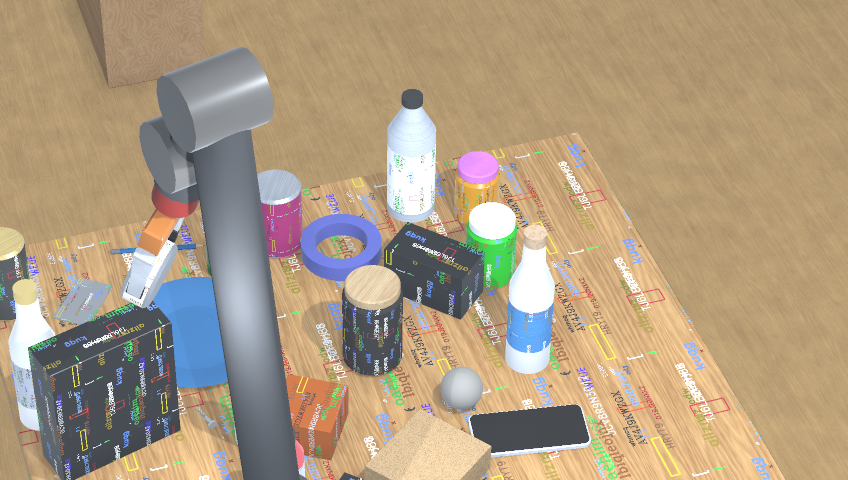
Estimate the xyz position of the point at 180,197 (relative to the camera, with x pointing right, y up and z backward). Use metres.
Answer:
(-0.266, 0.046, -2.459)

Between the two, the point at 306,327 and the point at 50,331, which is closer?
the point at 50,331

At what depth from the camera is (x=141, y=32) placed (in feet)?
15.138

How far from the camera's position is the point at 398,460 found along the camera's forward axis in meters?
2.862

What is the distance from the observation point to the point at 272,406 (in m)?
2.453

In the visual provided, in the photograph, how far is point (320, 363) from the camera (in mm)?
3047

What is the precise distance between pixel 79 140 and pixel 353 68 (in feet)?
1.978

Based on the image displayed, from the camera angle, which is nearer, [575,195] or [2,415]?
[575,195]

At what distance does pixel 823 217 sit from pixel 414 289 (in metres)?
1.530

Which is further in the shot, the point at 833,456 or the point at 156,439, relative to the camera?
the point at 833,456

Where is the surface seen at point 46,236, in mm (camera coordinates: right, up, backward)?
(-730, 7, -4347)

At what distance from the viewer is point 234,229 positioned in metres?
2.316

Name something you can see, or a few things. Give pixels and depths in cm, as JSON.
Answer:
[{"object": "box", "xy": [436, 269], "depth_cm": 307.5}]

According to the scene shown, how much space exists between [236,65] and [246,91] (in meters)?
0.029

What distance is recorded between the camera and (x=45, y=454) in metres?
2.905

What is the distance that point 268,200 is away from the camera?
10.258 ft

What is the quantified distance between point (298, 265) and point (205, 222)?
865 millimetres

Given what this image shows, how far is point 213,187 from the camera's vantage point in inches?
90.11
